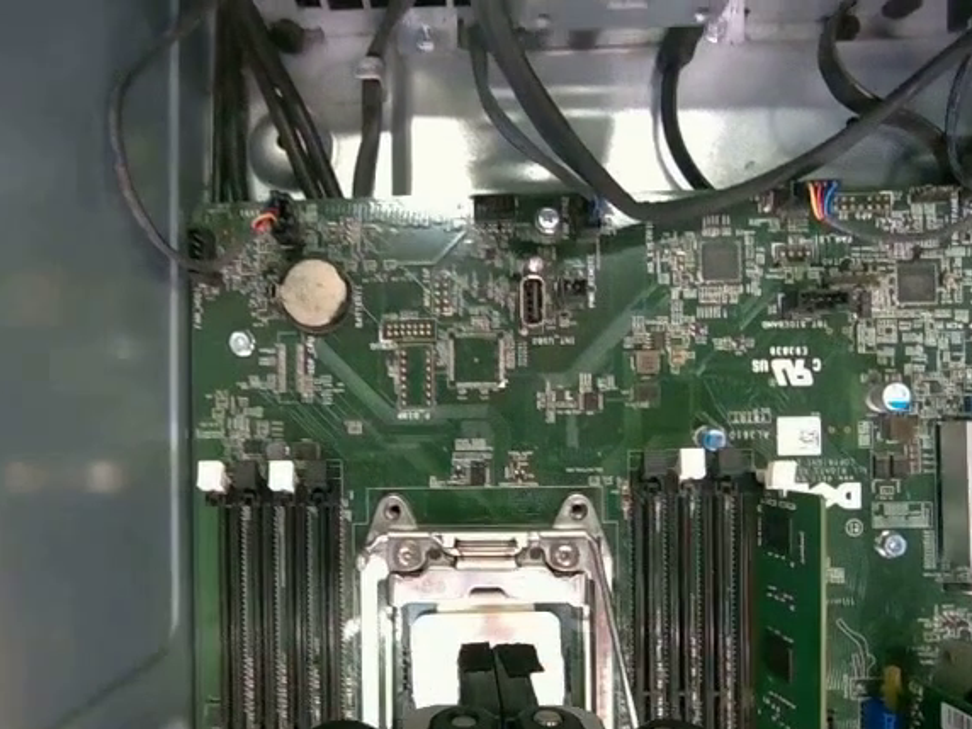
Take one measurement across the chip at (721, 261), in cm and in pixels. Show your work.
Real size ≈ 1.3 cm
Edges: (721, 238), (721, 281)
Size in the image = 281 − 238 = 43 px
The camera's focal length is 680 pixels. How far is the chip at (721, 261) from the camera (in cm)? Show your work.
Depth = focal length × real size ÷ size in the image = 680 × 1.3 ÷ 43 = 20.6 cm
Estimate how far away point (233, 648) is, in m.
0.206
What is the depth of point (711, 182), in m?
0.216
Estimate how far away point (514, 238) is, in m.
0.206
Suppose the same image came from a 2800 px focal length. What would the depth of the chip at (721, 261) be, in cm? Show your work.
Depth = focal length × real size ÷ size in the image = 2800 × 1.3 ÷ 43 = 84.7 cm
